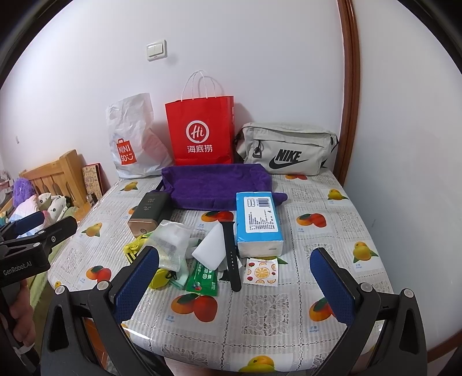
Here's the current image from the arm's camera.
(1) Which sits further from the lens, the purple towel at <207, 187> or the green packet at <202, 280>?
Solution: purple towel
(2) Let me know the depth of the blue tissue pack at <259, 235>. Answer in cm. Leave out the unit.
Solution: 33
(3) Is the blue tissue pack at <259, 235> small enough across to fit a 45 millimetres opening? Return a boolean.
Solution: false
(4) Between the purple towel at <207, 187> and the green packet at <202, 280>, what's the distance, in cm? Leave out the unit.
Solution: 33
